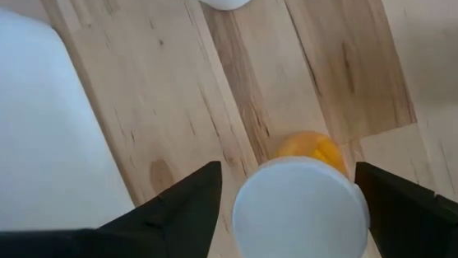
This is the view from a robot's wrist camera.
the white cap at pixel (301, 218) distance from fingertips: 31 millimeters
